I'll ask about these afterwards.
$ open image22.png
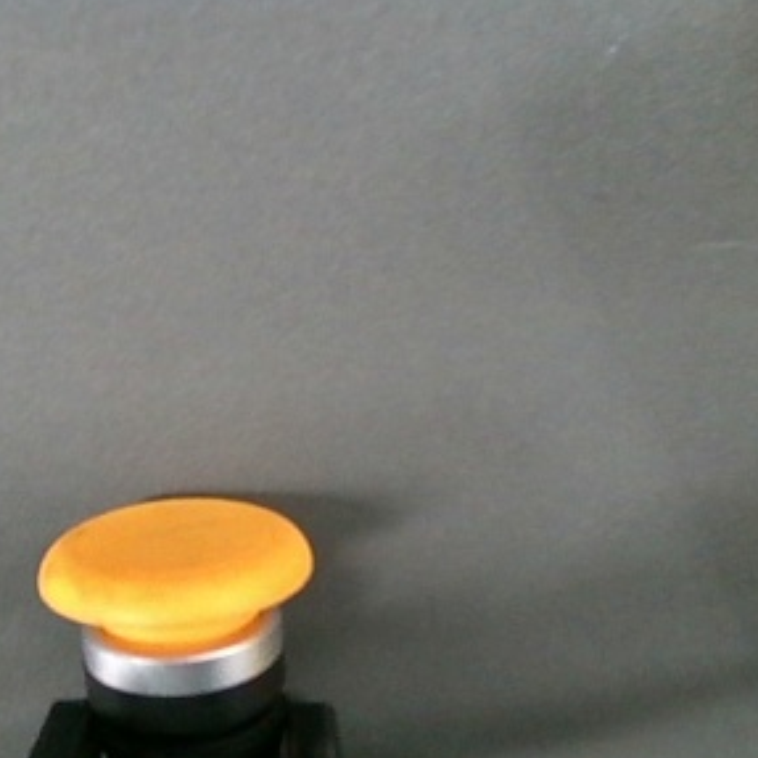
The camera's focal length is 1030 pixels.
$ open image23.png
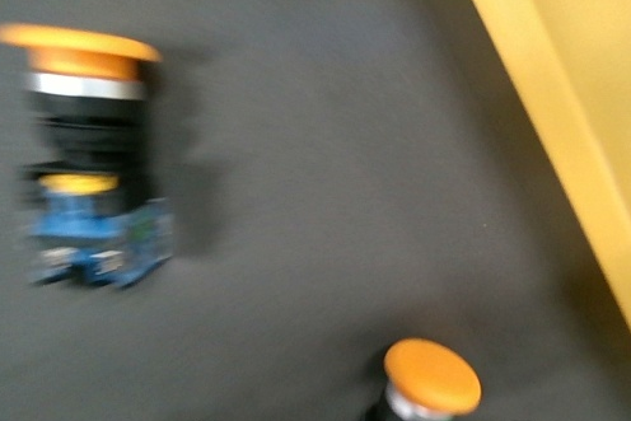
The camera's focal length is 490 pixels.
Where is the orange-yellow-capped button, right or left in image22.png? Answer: left
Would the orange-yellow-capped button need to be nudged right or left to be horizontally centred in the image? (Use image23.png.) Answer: left
